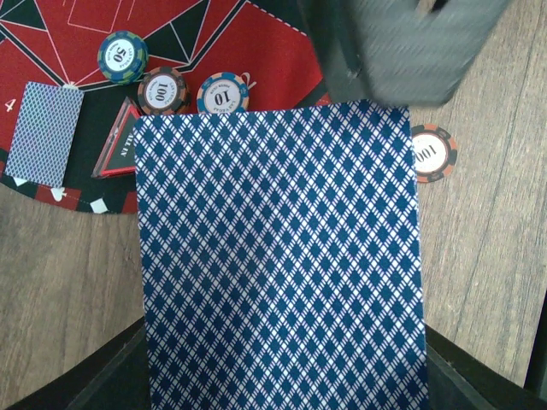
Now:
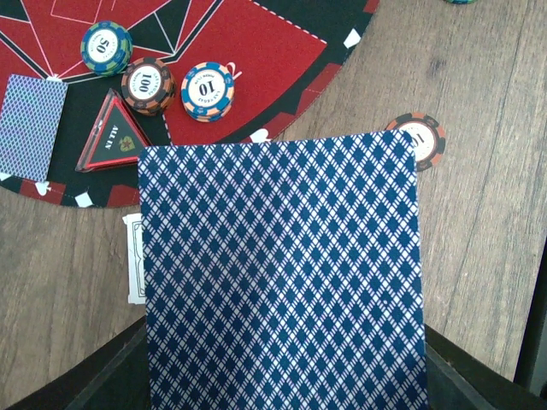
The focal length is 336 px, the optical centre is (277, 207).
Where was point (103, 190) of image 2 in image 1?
[118, 196]
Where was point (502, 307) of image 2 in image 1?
[513, 316]
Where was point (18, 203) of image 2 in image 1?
[33, 208]
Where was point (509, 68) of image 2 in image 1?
[520, 82]
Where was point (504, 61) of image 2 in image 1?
[515, 74]
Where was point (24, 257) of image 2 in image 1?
[39, 261]
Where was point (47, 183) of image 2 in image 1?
[63, 189]
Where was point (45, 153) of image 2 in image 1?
[61, 159]
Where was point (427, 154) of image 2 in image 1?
[439, 165]
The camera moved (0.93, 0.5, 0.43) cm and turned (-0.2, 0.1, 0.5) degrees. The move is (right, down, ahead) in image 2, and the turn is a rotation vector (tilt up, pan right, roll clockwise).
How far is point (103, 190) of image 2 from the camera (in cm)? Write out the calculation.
Same point in image 1: (118, 196)
Lens distortion: small
Without the rotation = (118, 196) rotated by (0.2, -0.1, -0.5) degrees = (117, 196)
Disparity in x = 117 − 103 = 14 px
Pixels from centre = 117 − 277 = -160 px
Depth = (focal length × move right − pixels from centre × move ahead) / disparity = (336 × 0.93 − (-160) × 0.43) / 14 = (312.48 − (-68.8)) / 14 = 381.28 / 14 = 27.2 cm
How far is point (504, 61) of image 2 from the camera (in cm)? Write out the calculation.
Same point in image 1: (515, 74)
Lens distortion: small
Without the rotation = (515, 74) rotated by (0.2, -0.1, -0.5) degrees = (513, 71)
Disparity in y = 71 − 61 = 10 px
Pixels from centre = 71 − 207 = -136 px
Depth = (focal length × move down − pixels from centre × move ahead) / disparity = (336 × 0.5 − (-136) × 0.43) / 10 = (168 − (-58.48)) / 10 = 226.48 / 10 = 22.6 cm
